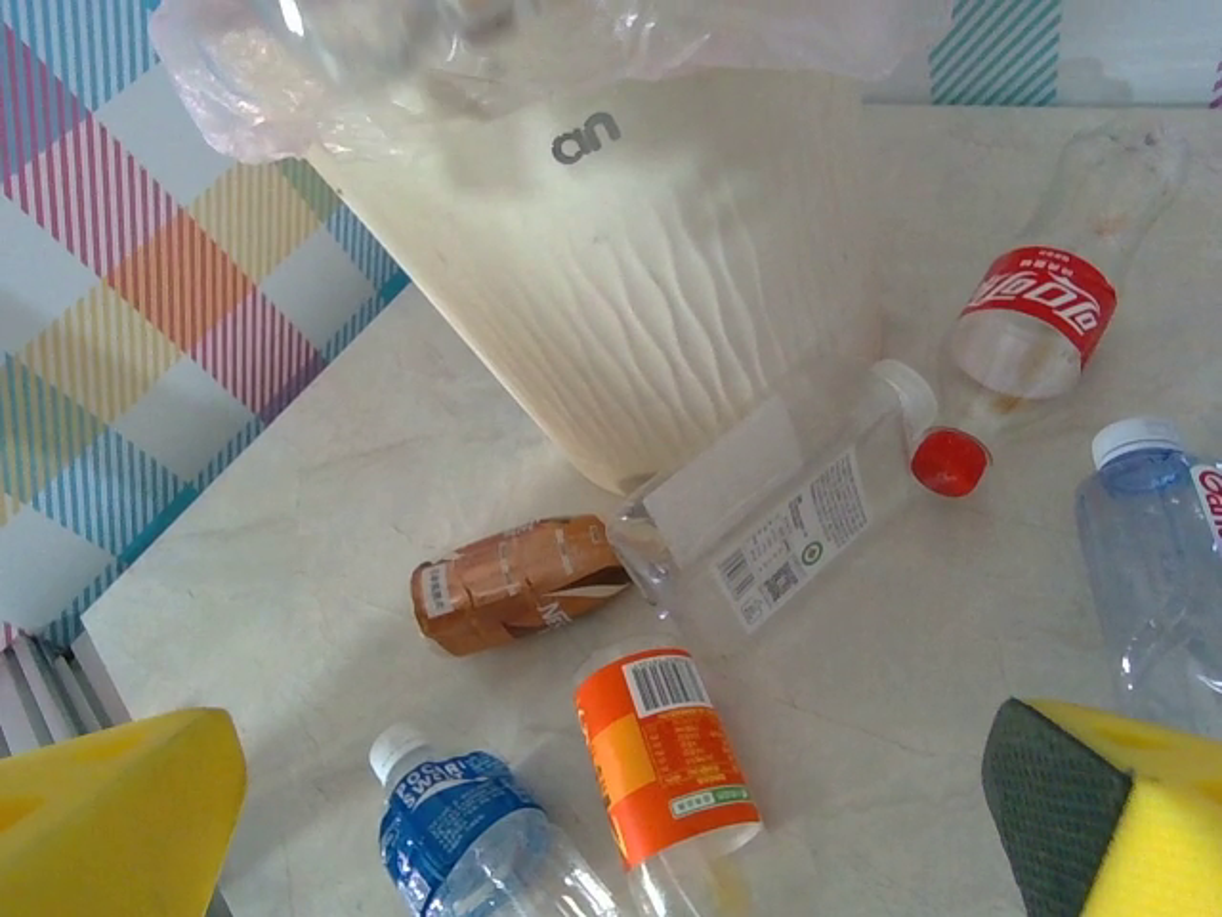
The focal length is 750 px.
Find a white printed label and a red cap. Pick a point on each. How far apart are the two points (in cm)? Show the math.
White printed label: at (821, 520), depth ≈ 34.6 cm
Red cap: at (948, 459), depth ≈ 33.9 cm
Difference across the image ≈ 6.2 cm
Depth difference = 34.6 - 33.9 = 0.7 cm
Distance = √(difference across the image² + depth difference²) = √(6.2² + 0.7²) = 6.2 cm
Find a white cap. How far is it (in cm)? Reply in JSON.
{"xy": [1131, 434], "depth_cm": 30.9}
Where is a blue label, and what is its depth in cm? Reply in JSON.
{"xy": [455, 797], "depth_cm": 31.7}
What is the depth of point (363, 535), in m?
0.531
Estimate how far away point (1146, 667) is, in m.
0.266
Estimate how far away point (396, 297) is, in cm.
79.3
